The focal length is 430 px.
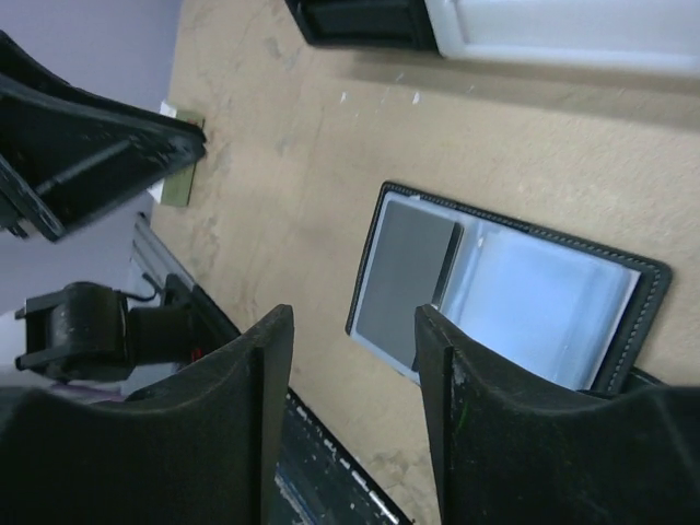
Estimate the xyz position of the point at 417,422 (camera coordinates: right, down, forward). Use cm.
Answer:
(3.4, 8.9, 24.7)

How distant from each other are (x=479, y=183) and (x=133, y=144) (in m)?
0.170

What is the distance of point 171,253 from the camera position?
22.73 inches

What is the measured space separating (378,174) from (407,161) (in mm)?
25

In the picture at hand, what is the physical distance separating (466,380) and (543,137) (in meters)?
0.151

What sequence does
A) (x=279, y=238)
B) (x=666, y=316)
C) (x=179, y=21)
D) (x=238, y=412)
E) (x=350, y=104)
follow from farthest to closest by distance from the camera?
(x=179, y=21), (x=279, y=238), (x=350, y=104), (x=666, y=316), (x=238, y=412)

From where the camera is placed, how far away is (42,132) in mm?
184

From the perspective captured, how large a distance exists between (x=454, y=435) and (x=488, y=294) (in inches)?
5.00

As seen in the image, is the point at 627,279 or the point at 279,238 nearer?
the point at 627,279

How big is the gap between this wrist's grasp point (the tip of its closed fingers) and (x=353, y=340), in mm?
143

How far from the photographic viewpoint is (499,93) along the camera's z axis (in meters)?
0.210

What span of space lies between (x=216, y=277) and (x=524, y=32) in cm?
38.4

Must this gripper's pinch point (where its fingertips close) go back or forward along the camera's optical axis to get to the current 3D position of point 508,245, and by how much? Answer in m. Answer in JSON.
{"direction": "forward", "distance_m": 0.052}

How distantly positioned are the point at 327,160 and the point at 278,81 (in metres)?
0.110

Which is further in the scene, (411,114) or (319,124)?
(319,124)

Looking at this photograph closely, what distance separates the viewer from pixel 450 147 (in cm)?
23.3

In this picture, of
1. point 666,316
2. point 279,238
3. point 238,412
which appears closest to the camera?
point 238,412

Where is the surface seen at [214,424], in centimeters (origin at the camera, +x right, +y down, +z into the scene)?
(-2.3, 2.5, 6.8)

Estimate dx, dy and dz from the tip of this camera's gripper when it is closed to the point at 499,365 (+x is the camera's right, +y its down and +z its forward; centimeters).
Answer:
(3.1, 0.5, -5.8)

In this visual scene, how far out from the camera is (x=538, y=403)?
6.7 cm

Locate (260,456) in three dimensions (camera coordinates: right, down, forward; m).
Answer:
(-0.022, 0.043, 0.097)

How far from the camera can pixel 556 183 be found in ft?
0.619

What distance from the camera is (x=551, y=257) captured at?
0.185m

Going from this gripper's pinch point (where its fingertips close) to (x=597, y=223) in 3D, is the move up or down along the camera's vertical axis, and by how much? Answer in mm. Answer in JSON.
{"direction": "up", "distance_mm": 34}

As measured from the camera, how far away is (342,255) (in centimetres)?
30.0

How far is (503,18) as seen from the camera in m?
0.164

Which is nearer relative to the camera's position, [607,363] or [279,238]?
[607,363]
